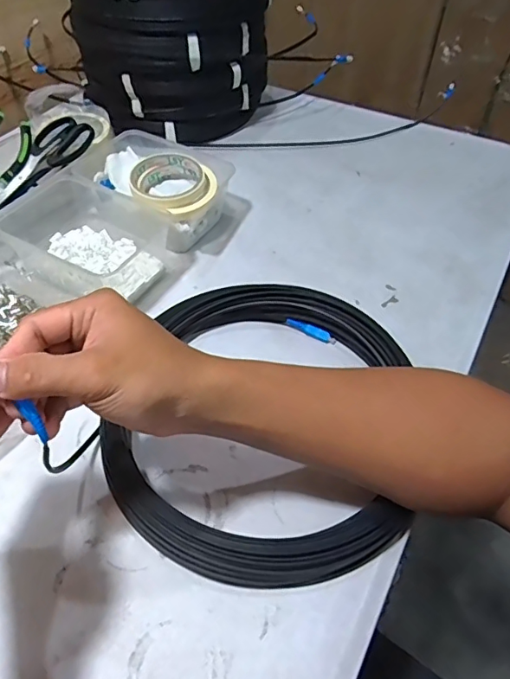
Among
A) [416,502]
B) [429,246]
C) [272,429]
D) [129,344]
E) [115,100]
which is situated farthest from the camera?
[115,100]

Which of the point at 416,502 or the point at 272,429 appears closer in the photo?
the point at 272,429

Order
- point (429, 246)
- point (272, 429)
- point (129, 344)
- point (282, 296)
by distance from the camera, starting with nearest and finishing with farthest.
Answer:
point (129, 344) < point (272, 429) < point (282, 296) < point (429, 246)

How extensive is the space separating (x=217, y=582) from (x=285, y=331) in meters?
0.249

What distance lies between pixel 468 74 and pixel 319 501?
122.2 cm

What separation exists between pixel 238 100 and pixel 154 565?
2.088ft

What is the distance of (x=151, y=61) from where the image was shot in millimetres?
664

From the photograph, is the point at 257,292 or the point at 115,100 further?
the point at 115,100

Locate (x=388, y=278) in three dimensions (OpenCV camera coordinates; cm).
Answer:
(15.2, -7.1, 57.5)

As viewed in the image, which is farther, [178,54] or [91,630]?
[178,54]

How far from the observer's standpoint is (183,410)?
29.4 centimetres

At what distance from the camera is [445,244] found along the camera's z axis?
614 mm

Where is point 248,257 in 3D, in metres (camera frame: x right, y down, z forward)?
(-0.009, -0.099, 0.602)

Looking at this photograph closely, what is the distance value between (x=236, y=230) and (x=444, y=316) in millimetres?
273

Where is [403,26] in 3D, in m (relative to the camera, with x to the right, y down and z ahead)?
(0.354, -0.753, 1.208)

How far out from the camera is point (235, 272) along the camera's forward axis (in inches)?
22.84

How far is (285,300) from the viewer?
0.516 meters

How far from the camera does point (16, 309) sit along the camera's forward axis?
0.526 meters

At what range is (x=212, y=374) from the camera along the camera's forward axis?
0.989 feet

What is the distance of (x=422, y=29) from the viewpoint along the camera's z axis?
1.188 metres

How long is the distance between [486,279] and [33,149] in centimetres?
56.2

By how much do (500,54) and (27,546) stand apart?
1.327m

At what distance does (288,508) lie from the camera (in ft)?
1.318
